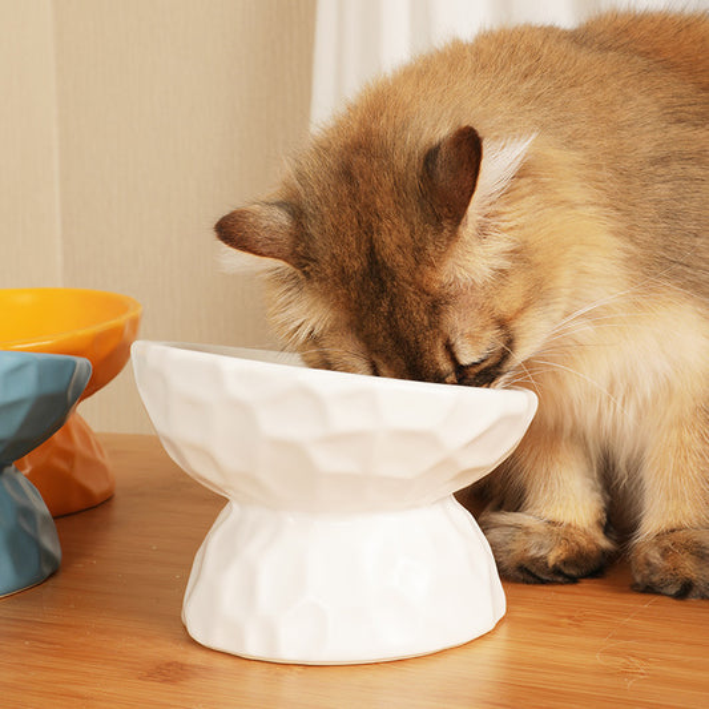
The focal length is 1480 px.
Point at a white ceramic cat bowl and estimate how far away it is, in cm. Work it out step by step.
Pixel: (331, 504)
Opposite edges: (136, 377), (503, 608)
Apparent span = √((503 - 136)² + (608 - 377)²) = 434 px
True span ≈ 15.0 cm
Depth = focal length · true span / apparent span = 1480 · 15.0 / 434 = 51.2 cm
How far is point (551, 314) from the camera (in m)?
0.659
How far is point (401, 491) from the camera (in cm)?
51.4
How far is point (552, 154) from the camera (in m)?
0.660
